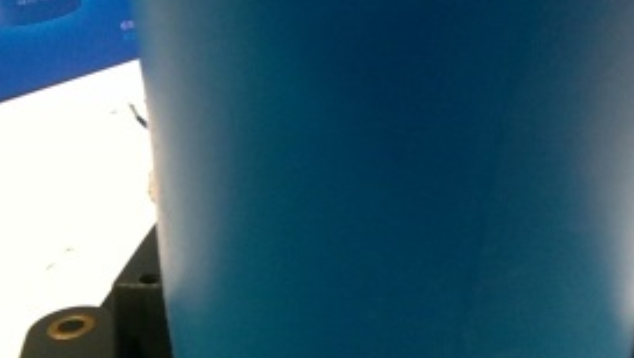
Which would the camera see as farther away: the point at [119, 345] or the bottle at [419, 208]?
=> The point at [119, 345]
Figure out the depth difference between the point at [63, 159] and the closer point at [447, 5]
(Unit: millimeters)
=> 232mm
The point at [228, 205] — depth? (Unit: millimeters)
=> 47mm
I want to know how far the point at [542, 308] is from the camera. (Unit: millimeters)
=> 47mm
